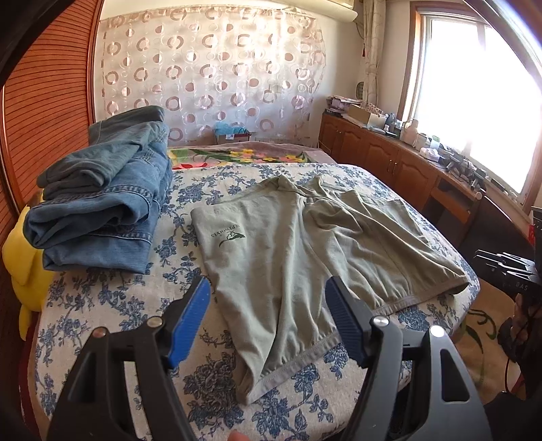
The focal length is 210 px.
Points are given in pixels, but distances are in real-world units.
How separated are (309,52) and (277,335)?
236.8 centimetres

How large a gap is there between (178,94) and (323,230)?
198.6 cm

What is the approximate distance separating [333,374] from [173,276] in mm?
191

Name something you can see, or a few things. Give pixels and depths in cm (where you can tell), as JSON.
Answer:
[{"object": "blue-flowered bedspread", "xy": [112, 305], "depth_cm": 16.2}, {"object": "yellow plush toy", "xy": [24, 271]}]

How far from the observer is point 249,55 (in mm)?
1487

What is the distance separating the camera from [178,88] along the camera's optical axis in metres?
1.493

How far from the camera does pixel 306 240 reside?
27.0cm

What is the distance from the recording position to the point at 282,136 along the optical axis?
82.77 inches

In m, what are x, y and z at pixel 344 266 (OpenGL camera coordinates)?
(0.092, -0.050, -0.239)

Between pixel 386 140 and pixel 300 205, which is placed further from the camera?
pixel 386 140

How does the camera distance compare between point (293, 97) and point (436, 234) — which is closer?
point (436, 234)

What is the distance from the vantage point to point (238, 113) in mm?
1858

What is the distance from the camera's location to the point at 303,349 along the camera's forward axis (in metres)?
0.158

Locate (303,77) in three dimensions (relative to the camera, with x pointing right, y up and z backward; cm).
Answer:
(34.7, 151.8, -173.2)

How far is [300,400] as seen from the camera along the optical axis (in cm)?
12.3

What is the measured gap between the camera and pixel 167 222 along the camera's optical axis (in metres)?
0.279

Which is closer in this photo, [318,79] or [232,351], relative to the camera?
[232,351]

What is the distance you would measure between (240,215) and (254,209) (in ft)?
0.101
